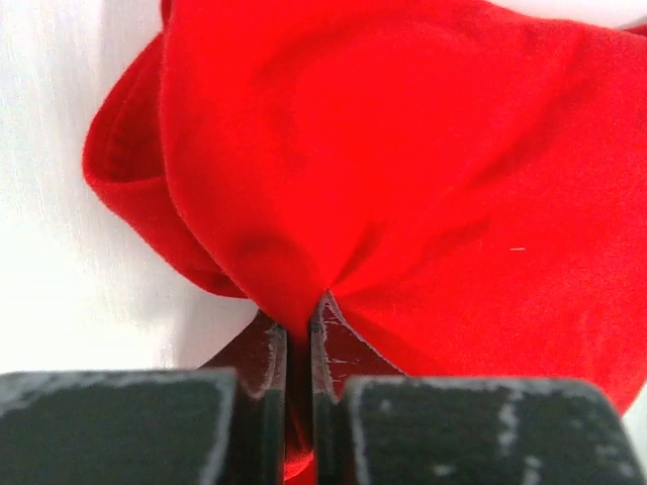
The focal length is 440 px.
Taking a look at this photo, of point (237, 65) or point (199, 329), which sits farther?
point (199, 329)

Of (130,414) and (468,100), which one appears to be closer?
(130,414)

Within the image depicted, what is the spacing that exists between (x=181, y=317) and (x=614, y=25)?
191 millimetres

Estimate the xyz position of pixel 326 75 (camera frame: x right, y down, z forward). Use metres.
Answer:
(0.001, -0.048, 0.125)

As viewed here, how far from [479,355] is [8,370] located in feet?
0.568

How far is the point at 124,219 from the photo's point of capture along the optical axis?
0.121m

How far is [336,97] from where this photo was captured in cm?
12.8

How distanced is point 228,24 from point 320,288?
76 millimetres

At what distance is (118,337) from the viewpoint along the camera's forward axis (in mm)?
141

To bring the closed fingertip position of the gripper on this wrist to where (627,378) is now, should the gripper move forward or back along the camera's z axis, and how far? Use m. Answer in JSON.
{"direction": "forward", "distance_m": 0.076}

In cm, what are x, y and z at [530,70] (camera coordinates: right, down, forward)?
(7.0, -5.8, 14.9)

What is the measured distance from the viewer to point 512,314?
0.599ft

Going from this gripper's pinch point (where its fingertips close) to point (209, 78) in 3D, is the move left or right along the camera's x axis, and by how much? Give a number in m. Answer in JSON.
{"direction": "left", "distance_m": 0.022}

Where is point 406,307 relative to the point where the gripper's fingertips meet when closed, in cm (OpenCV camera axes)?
(3.8, 0.5, 1.5)

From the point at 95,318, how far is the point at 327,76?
0.340 ft

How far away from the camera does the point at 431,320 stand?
0.170m

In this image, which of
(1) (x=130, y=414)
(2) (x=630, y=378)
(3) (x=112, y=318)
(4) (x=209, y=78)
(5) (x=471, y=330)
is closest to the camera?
(1) (x=130, y=414)

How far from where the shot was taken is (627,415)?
28.8 cm

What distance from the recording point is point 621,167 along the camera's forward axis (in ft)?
0.566

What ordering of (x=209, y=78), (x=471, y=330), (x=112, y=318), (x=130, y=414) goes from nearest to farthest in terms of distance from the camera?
(x=130, y=414) → (x=209, y=78) → (x=112, y=318) → (x=471, y=330)

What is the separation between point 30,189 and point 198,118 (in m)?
0.052

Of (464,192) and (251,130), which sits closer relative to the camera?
(251,130)

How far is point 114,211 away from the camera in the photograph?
118 mm

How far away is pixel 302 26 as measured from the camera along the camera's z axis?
4.71 inches

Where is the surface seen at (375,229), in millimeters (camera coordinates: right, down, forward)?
(17, -4, 148)

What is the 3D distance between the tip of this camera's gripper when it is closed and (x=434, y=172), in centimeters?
6.2

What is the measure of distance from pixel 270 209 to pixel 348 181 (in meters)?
0.030
